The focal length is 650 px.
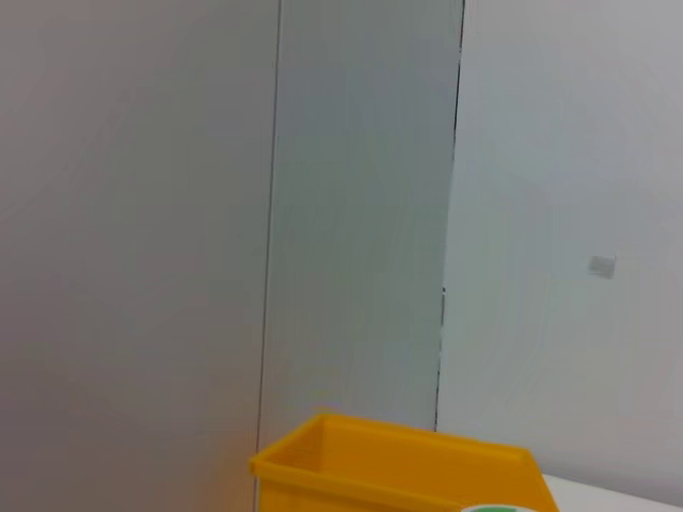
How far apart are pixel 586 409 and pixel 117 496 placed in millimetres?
606

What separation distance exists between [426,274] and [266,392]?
0.352 metres

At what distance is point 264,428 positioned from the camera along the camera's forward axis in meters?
0.571

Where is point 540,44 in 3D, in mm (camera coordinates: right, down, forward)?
(264, -276, 843)

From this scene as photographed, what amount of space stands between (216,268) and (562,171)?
0.520 m

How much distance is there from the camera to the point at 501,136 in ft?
2.850

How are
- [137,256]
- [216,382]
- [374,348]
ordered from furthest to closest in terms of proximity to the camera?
[374,348] > [216,382] > [137,256]

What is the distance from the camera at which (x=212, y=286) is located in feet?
1.636

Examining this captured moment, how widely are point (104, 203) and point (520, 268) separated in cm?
59.9

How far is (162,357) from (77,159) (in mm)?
150

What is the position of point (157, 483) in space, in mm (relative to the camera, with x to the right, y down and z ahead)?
(-126, 160, 465)

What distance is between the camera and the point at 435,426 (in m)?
0.922

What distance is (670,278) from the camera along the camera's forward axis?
780mm

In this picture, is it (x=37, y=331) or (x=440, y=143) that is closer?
(x=37, y=331)

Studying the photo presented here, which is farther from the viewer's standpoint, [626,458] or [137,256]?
[626,458]

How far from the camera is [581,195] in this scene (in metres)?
0.824

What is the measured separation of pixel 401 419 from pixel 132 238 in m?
0.501

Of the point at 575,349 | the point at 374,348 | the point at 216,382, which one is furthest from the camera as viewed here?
the point at 575,349

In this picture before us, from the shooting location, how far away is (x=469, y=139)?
889mm

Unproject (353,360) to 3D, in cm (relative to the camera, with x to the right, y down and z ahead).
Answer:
(2.1, 11.0, 70.4)

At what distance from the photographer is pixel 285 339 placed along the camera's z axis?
1.930 feet

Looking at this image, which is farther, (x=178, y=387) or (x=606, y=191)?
(x=606, y=191)

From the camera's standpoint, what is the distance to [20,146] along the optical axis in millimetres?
358
